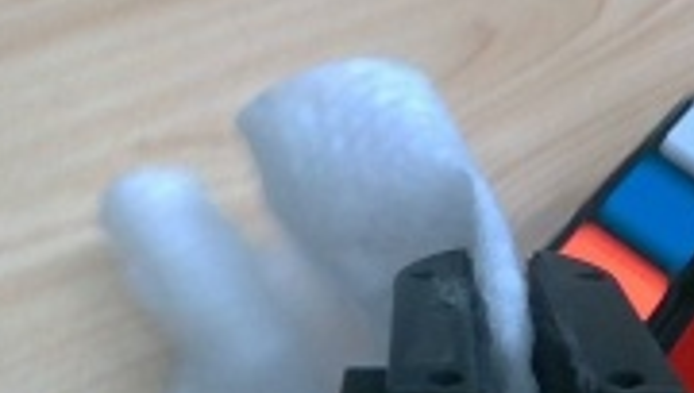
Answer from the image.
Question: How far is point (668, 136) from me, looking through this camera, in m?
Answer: It's roughly 0.127 metres from the lens.

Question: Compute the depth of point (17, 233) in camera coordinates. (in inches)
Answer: That's 6.6 inches.

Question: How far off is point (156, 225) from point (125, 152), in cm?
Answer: About 2.8 centimetres.

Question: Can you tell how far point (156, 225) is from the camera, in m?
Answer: Close to 0.163 metres.

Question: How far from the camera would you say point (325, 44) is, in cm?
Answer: It's roughly 21.4 centimetres from the lens.

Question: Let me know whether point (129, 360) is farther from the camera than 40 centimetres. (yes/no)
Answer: no

